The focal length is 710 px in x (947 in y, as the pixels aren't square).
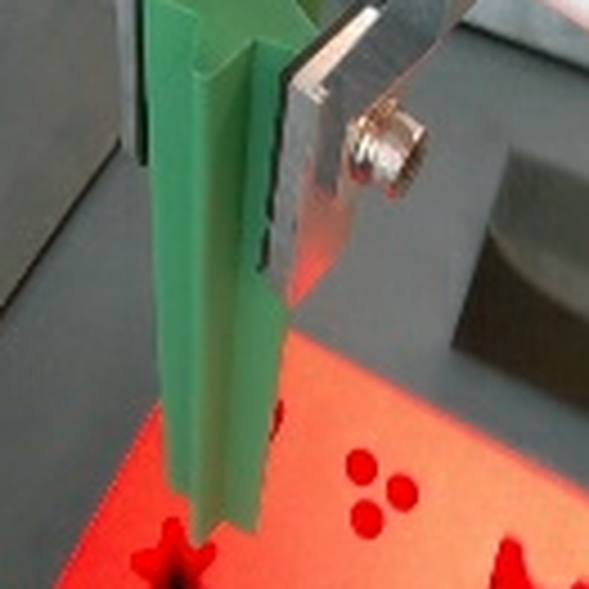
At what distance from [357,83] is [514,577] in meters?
0.26

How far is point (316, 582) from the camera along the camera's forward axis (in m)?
0.31

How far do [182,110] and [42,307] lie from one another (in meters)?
0.32

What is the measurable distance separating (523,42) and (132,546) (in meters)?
0.44

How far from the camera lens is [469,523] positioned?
1.076 ft

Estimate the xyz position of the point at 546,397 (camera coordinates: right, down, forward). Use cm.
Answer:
(14.1, 4.5, 42.5)

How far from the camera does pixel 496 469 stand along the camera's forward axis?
1.123 feet

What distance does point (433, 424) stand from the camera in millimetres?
351

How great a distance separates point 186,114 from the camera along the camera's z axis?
0.14 metres

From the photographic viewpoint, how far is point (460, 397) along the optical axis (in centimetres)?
42.0

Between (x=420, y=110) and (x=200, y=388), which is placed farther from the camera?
(x=420, y=110)

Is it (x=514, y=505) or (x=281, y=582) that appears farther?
(x=514, y=505)

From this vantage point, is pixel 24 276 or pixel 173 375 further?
pixel 24 276

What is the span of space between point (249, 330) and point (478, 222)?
33.9cm

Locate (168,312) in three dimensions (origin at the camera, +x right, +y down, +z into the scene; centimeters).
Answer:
(-3.2, 0.4, 17.8)

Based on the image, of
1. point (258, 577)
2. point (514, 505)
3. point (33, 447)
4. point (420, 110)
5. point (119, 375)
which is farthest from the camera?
point (420, 110)

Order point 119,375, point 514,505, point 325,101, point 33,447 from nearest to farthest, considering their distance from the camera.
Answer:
point 325,101, point 514,505, point 33,447, point 119,375

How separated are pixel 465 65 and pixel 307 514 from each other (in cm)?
34.5

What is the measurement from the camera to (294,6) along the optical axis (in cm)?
13.9

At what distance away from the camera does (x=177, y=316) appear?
17.9 cm

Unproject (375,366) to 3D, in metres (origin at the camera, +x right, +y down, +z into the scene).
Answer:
(0.046, 0.032, 0.425)

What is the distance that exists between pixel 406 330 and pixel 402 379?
28mm

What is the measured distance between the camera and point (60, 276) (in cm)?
43.9
